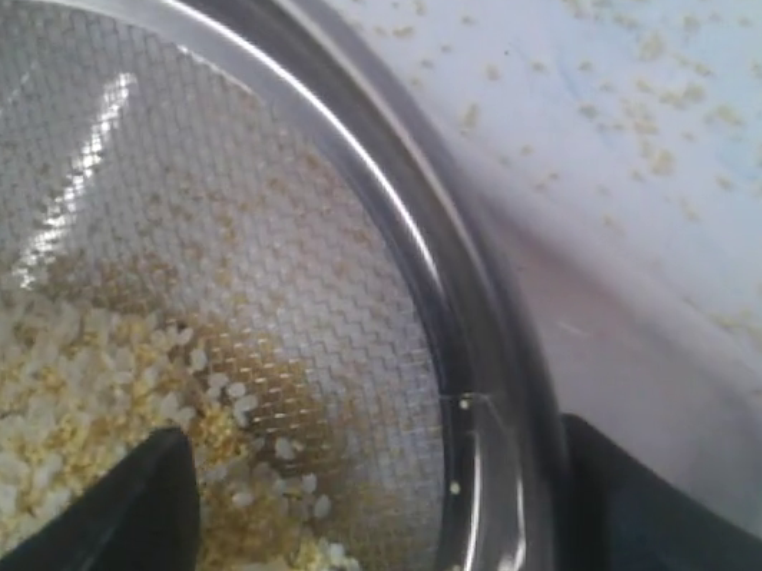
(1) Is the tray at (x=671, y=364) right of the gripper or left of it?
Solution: That's right.
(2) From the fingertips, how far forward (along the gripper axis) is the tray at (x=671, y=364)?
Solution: 12 millimetres.
